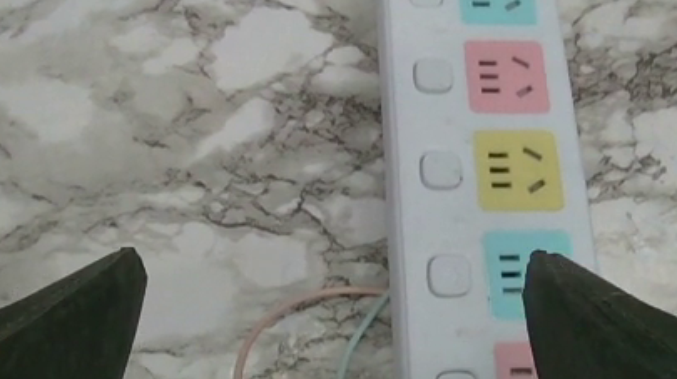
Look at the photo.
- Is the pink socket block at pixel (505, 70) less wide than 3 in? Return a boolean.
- True
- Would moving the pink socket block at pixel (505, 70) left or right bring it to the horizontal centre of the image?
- Left.
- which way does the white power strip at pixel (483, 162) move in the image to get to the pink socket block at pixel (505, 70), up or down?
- Up.
